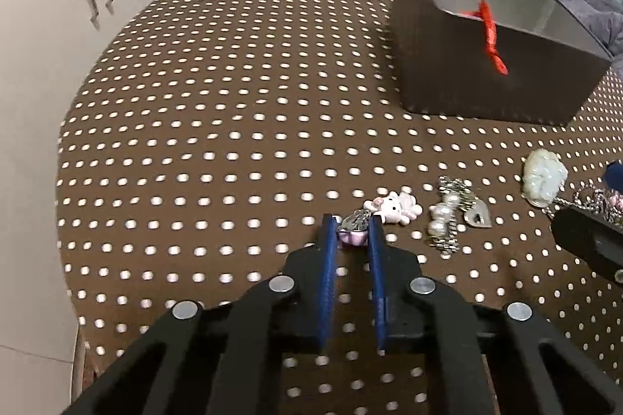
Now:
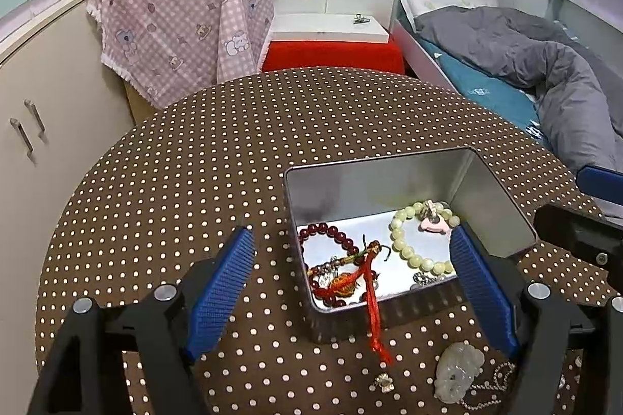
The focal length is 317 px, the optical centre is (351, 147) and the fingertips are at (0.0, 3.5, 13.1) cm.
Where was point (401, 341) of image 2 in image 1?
[490, 133]
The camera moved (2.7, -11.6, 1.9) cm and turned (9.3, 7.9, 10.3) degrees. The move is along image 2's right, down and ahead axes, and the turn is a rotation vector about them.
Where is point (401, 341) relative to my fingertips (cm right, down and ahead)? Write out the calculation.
In image 1: (490, 133)
Lens distortion: too large to triangulate
Depth by eye ≈ 17.3 cm
Right of the camera ≈ 3.2 cm
Down from the camera ≈ 12.4 cm
Offset = (right, down, depth) - fingertips = (3.2, 12.4, 17.3) - (0.0, 3.5, 13.1) = (3.2, 8.9, 4.2) cm
Between the fingers? no
